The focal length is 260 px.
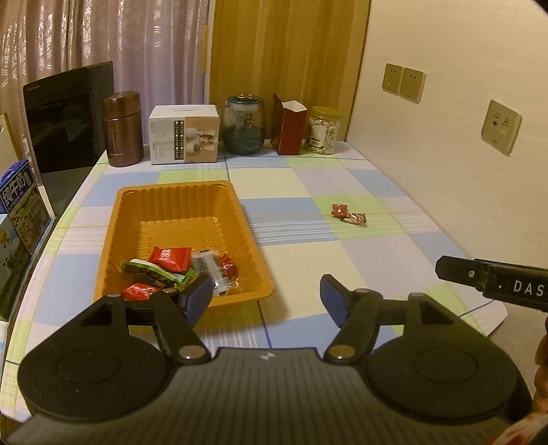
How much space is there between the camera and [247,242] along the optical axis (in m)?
0.35

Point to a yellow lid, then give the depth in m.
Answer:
(326,112), 0.733 m

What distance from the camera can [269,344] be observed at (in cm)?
29.3

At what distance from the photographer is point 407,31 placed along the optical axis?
503 millimetres

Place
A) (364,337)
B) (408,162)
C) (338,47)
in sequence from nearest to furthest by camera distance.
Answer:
(364,337) < (408,162) < (338,47)

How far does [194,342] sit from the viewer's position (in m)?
0.06

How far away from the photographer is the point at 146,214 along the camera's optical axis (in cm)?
44.4

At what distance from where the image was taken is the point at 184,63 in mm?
1299

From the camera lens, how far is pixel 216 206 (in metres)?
0.48

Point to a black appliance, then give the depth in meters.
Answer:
[69, 113], 0.644 meters

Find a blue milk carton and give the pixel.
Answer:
(21, 202)

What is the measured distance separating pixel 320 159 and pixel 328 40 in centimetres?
41.0

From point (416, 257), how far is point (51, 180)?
4.073ft

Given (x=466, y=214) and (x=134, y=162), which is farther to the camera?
(x=134, y=162)

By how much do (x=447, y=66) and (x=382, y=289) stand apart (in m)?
0.54

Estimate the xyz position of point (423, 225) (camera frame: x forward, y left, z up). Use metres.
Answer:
(0.531, -0.374, -0.021)

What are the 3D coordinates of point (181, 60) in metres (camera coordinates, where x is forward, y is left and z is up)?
(1.280, 0.514, 0.942)

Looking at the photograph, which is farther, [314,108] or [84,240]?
[314,108]

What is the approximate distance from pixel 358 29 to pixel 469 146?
0.56 meters

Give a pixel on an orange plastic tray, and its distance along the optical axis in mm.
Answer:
[178, 202], 458 mm

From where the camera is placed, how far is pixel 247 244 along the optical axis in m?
0.35
